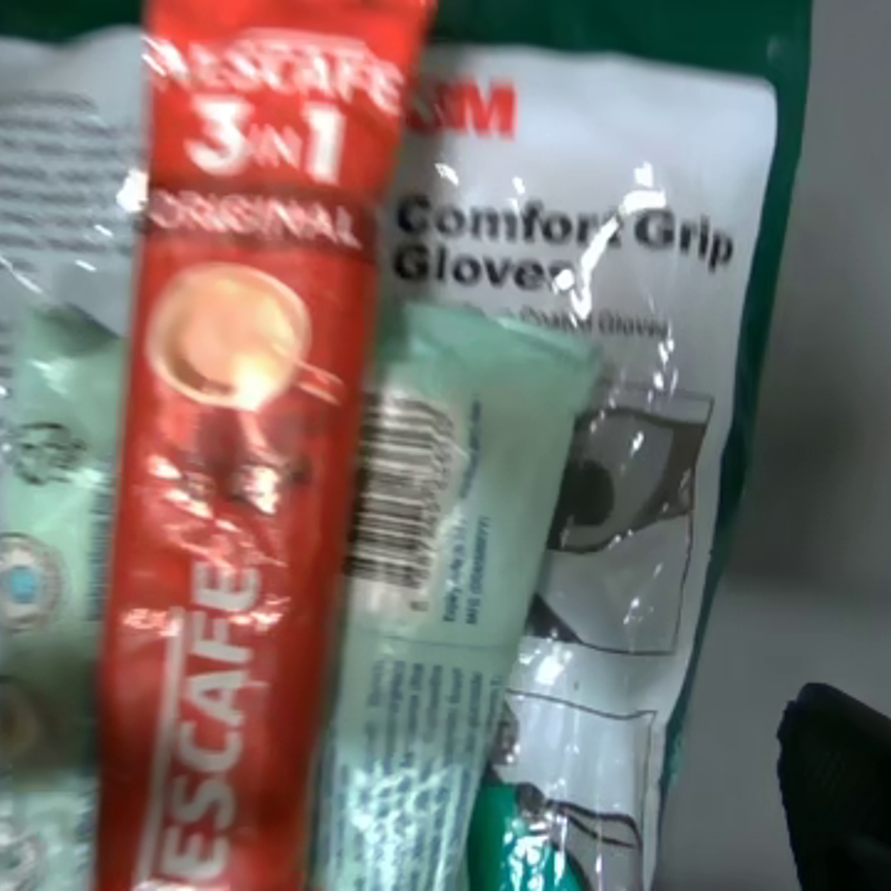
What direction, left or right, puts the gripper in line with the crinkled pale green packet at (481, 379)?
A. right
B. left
A

